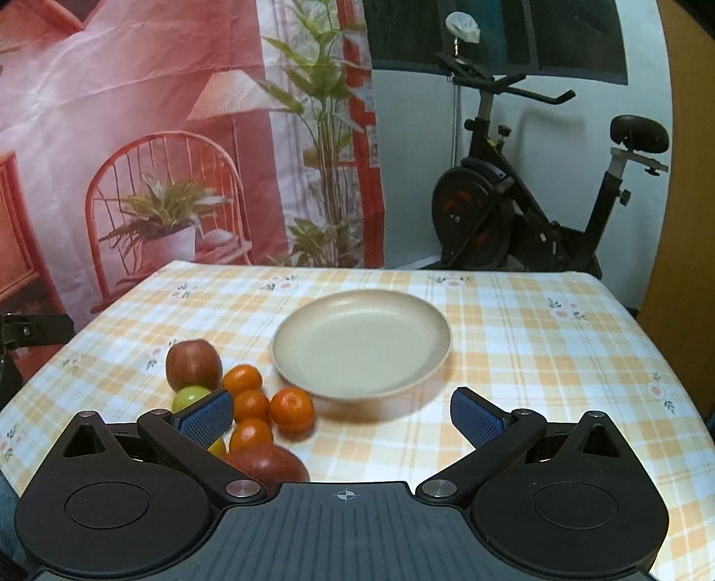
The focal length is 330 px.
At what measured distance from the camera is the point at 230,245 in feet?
2.78

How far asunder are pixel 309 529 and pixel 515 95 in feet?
5.45

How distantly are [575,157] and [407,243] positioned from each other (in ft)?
3.06

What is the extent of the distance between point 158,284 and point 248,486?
0.67m

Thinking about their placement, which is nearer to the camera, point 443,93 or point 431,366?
point 431,366

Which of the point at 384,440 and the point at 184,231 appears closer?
the point at 384,440

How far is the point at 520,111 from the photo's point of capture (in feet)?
3.71

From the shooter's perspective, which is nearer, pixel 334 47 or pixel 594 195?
pixel 334 47

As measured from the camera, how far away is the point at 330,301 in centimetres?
43.4

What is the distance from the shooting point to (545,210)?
4.022 ft

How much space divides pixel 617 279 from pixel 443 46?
1.48 metres

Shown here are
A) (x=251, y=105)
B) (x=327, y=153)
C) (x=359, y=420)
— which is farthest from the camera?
(x=327, y=153)

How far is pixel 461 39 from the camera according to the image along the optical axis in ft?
3.99

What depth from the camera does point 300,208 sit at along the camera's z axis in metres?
0.94

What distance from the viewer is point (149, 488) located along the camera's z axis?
0.165 feet

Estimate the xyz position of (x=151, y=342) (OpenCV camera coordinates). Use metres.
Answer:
(-0.282, 0.044, 0.433)

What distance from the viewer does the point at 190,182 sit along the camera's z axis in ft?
2.31

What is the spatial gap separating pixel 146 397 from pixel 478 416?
1.206 ft

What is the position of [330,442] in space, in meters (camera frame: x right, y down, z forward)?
(-0.010, 0.112, 0.274)

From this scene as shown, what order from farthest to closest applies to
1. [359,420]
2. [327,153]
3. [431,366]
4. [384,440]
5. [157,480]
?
[327,153] > [431,366] > [359,420] > [384,440] > [157,480]

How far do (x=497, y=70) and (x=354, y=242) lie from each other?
123.9cm

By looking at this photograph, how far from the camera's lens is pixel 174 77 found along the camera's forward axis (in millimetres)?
557

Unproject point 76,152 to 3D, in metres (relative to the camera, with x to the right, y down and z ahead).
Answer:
(-0.579, -0.349, 0.486)
